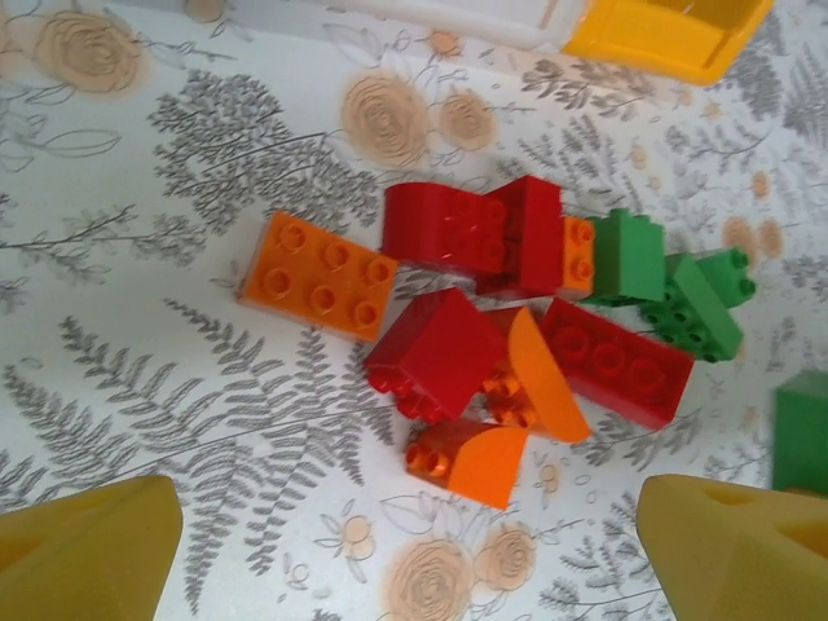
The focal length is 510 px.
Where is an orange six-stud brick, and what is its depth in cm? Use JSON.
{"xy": [317, 274], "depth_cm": 17.3}
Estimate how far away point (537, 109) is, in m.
0.256
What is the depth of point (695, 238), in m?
0.311
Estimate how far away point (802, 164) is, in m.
0.385
